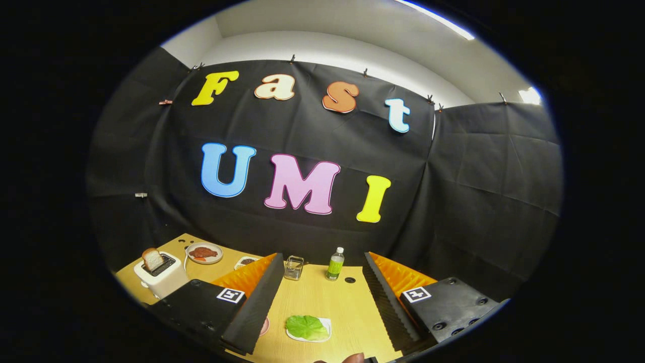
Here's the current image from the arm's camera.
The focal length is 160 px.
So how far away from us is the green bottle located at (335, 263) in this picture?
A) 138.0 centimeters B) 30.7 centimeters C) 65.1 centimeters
C
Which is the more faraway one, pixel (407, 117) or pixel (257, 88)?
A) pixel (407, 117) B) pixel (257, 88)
A
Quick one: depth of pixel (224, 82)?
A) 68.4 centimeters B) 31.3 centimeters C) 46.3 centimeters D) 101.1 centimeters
A
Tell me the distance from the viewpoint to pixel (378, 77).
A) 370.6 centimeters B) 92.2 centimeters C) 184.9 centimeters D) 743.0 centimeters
B
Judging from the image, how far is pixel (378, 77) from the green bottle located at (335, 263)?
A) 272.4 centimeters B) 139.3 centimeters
B
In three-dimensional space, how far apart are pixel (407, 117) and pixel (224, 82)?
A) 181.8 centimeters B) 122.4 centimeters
B
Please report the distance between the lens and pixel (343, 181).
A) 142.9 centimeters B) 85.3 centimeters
B
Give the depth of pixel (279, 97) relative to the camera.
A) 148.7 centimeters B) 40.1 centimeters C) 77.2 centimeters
C
